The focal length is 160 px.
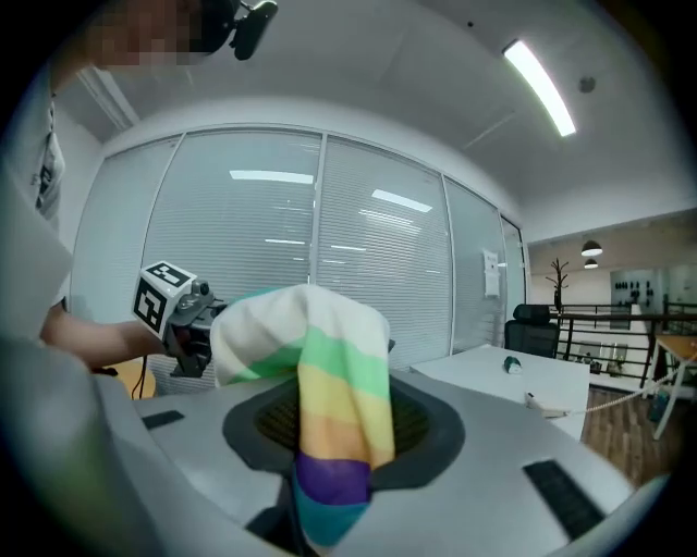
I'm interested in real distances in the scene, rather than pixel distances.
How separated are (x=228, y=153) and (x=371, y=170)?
0.951 meters

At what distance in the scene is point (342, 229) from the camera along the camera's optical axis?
0.922 metres

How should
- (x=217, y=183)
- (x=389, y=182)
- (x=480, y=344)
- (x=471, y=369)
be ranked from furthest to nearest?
(x=480, y=344)
(x=389, y=182)
(x=471, y=369)
(x=217, y=183)

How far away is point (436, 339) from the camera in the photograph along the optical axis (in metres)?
1.091

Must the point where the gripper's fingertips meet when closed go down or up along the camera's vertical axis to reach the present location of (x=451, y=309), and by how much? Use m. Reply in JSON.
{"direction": "down", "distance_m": 0.155}

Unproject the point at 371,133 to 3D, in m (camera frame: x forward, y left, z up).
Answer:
(1.052, -0.192, 1.206)

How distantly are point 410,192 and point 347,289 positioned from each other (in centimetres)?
87.1

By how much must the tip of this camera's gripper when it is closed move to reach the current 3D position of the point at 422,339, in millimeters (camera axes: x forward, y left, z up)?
(946, -518, -345)

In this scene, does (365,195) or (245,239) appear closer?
(245,239)

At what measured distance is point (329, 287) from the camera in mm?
886

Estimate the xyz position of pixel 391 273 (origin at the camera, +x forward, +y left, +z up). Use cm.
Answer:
(100.2, -27.0, 5.6)

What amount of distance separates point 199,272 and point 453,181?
2079mm

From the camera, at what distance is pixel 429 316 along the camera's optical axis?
1.078m

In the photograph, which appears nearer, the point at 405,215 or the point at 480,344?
the point at 405,215

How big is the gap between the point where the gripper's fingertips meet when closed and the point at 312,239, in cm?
83.0

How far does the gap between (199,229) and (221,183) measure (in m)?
0.293

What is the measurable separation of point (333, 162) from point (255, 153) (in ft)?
1.639

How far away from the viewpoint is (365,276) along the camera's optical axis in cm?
94.9

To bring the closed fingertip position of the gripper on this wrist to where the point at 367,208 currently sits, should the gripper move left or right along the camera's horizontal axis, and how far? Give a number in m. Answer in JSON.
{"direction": "right", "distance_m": 0.129}

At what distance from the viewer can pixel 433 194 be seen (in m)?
1.171

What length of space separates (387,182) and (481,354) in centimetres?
152.5

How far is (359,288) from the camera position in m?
0.936

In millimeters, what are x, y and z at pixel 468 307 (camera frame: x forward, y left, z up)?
(1215, -1029, -211)

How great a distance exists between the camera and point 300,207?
2.800 feet

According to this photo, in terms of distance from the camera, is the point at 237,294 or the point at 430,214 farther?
the point at 430,214

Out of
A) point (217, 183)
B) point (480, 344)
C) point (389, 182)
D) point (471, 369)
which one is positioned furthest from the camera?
point (480, 344)

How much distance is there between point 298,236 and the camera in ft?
2.773
